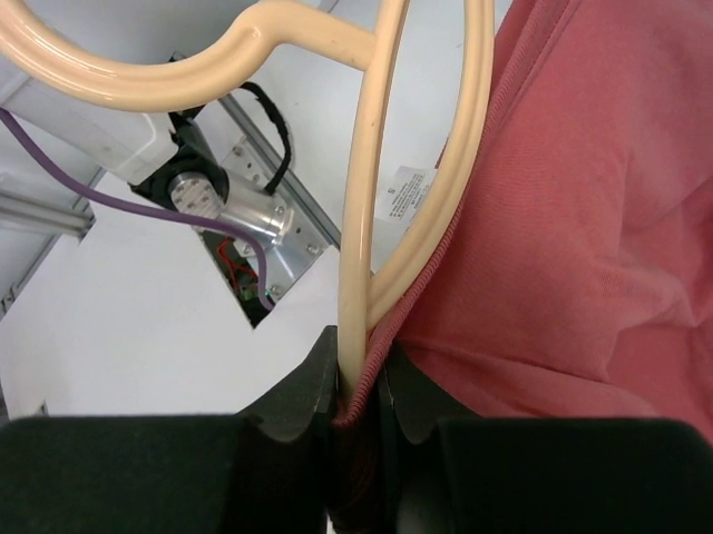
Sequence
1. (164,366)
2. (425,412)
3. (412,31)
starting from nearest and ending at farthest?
(425,412), (412,31), (164,366)

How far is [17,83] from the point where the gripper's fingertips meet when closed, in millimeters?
271

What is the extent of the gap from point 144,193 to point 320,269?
0.576 ft

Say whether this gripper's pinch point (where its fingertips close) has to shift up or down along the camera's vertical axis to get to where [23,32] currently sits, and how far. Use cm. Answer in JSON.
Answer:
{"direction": "up", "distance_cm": 7.0}

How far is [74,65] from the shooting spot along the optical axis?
90 millimetres

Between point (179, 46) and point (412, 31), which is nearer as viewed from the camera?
point (412, 31)

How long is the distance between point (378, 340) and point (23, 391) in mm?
814

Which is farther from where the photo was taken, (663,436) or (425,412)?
(425,412)

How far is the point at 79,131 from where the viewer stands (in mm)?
301

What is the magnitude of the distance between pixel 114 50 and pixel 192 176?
0.40 meters

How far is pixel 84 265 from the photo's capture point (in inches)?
26.29

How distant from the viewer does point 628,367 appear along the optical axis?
0.790 ft

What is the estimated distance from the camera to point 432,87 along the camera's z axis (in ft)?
1.41

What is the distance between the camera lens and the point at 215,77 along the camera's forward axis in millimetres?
95

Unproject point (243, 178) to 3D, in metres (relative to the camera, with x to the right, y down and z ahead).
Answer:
(-0.127, -0.099, 0.460)

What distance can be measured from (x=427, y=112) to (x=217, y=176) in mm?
209

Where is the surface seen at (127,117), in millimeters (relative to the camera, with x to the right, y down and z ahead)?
(-170, -112, 312)

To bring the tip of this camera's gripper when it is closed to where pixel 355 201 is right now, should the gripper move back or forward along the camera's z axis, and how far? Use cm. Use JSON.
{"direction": "back", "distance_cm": 4.3}

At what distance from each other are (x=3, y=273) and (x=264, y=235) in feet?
1.90

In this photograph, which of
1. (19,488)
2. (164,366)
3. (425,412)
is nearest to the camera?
(19,488)

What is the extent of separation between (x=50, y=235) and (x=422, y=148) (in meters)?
0.67

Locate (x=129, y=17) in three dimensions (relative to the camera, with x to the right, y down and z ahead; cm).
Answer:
(-31.9, -34.7, 58.8)

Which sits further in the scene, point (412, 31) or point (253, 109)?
point (253, 109)

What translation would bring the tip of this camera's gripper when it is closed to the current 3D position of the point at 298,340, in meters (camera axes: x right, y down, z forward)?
(-0.065, 0.048, 0.299)

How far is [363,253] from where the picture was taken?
0.11m

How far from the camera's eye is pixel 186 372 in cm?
51.7

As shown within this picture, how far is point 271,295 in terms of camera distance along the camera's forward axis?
0.47 m
